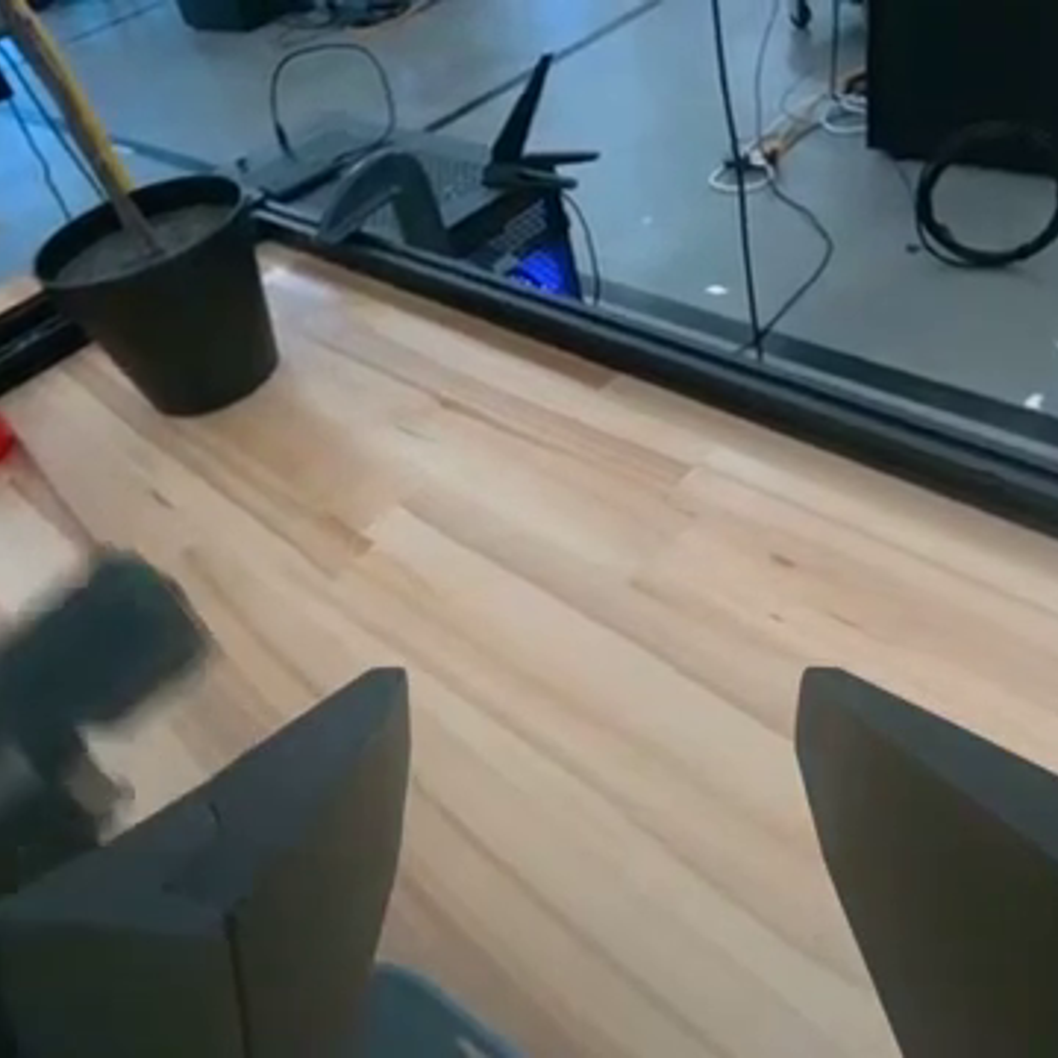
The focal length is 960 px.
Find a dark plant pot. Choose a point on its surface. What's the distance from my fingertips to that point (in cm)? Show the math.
Where the fingertips would meet: at (618, 697), depth ≈ 10.9 cm
Dark plant pot: at (166, 307), depth ≈ 48.7 cm
Forward = object depth - fingertip depth = 48.7 - 10.9 = 37.8 cm
Right of the fingertips ≈ -19.5 cm
Down from the fingertips ≈ -13.5 cm
Total distance = √(forward² + right² + down²) = √(37.8² + (-19.5)² + (-13.5)²) = 44.6 cm
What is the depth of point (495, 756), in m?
0.340
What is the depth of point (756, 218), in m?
2.285
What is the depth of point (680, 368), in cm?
45.9
